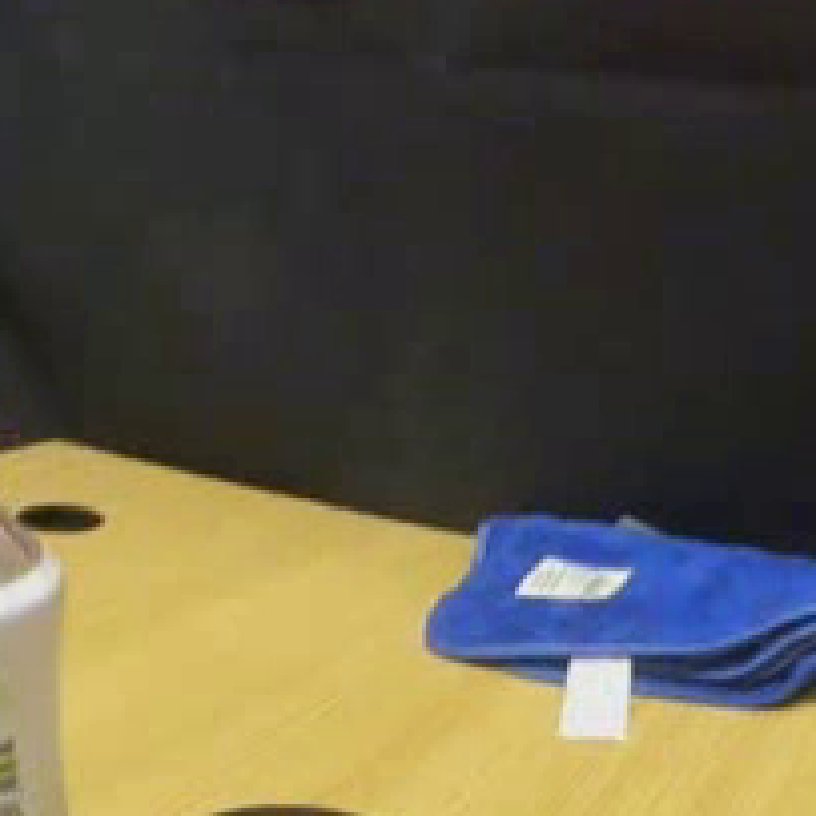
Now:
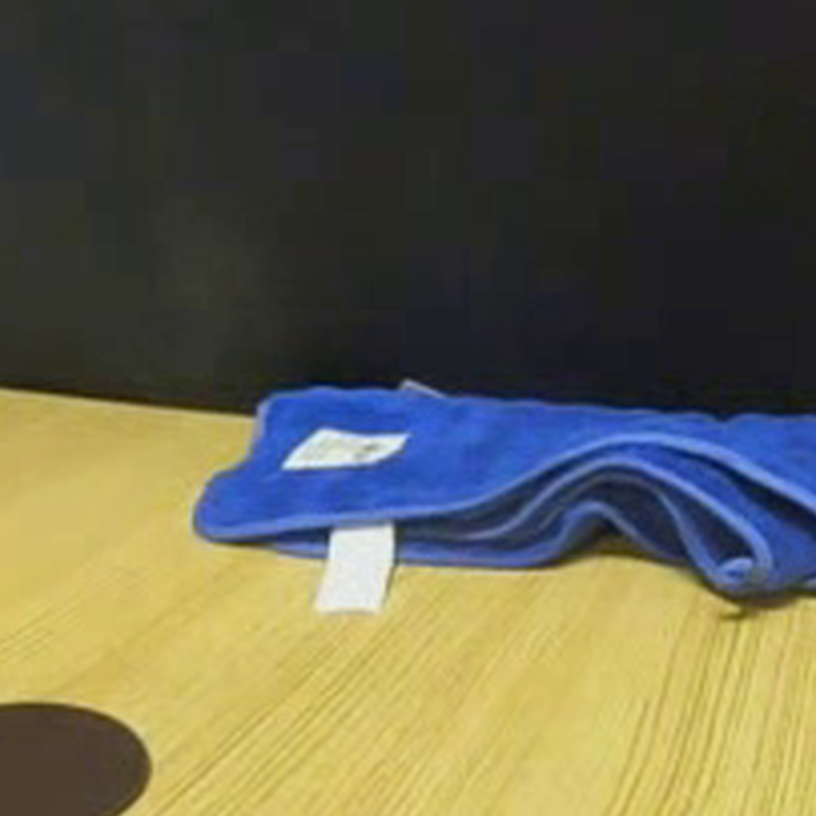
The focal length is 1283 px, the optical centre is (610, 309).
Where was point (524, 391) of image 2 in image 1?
[743, 538]
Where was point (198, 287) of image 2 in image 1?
[415, 402]
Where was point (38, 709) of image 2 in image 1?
[308, 812]
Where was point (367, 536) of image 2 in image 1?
[604, 667]
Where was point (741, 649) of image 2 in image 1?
out of view
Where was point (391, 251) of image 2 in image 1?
[632, 389]
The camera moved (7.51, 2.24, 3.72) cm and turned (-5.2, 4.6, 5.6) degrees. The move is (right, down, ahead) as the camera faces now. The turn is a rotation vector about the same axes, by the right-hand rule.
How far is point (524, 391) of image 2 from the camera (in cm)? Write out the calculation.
In image 1: (743, 538)
Lens distortion: too large to triangulate
Estimated depth: about 69.5 cm
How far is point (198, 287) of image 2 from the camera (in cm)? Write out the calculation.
In image 1: (415, 402)
Lens distortion: too large to triangulate
Estimated depth: about 74.3 cm
